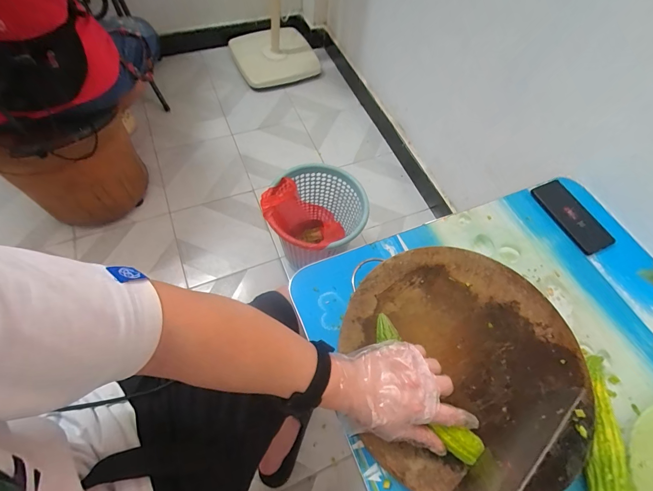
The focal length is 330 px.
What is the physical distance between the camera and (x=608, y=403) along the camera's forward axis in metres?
0.454

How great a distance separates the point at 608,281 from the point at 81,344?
0.765 meters

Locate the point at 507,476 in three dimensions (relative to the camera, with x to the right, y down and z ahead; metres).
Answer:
(0.172, 0.219, 0.313)

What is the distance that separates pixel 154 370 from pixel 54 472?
0.104 meters

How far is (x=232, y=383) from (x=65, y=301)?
0.162 meters

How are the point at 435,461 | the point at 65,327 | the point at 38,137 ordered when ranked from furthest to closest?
the point at 38,137 → the point at 435,461 → the point at 65,327

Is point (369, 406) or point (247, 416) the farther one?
point (247, 416)

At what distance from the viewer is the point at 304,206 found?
42.33 inches

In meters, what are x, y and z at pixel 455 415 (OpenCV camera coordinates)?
(0.148, 0.194, 0.377)

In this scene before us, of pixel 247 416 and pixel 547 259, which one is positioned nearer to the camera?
pixel 247 416

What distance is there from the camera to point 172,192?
3.926ft

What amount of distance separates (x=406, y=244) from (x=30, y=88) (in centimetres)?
93.1

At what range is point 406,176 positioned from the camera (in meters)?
1.332

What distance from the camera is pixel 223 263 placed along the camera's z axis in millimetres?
1082

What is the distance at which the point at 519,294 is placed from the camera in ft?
1.682

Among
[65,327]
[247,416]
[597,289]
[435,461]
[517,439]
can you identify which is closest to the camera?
[65,327]

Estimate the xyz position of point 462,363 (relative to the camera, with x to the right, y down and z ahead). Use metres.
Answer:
(0.189, 0.164, 0.457)

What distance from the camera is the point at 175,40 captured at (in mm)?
1667

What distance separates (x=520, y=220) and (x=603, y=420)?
34.4cm

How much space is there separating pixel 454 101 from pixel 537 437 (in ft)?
3.636

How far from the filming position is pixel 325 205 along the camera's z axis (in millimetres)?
1058

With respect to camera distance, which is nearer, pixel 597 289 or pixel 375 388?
pixel 375 388

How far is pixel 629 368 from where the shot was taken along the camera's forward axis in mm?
512
